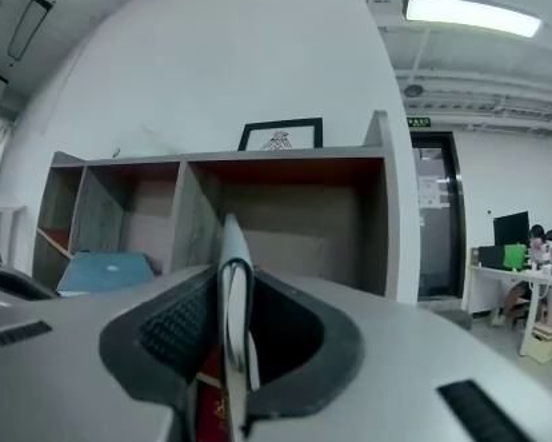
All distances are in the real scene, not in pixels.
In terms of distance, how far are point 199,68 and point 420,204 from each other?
3.181 meters

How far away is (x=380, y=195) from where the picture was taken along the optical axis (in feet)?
0.707

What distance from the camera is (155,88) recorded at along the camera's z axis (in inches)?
18.09

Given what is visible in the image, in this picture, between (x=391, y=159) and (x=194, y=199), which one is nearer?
(x=391, y=159)

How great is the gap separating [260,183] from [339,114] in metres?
0.193

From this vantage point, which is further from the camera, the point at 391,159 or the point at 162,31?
the point at 162,31

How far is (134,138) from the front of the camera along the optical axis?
311mm

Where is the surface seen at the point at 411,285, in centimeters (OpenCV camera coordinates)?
(20.4, 10.3, 29.1)

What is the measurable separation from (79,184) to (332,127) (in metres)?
0.815

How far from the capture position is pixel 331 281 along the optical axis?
0.320 meters

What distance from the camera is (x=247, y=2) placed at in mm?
409

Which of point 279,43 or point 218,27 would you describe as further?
point 218,27

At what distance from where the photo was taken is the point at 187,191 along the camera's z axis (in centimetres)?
25.8

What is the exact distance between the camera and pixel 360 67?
1.068 feet

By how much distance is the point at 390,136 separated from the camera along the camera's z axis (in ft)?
0.629

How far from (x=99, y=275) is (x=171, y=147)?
0.267 m

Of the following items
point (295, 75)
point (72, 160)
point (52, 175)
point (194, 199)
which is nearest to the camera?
point (194, 199)

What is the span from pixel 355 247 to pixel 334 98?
0.880 ft

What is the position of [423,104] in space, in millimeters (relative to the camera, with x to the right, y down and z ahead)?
(2129, -1452, 2261)

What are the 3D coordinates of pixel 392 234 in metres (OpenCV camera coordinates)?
(0.110, 0.016, 0.187)

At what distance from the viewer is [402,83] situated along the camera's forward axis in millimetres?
1729

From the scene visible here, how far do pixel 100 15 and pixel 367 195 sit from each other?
8.419ft

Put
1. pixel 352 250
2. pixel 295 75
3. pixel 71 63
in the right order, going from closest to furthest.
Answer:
pixel 352 250 → pixel 295 75 → pixel 71 63
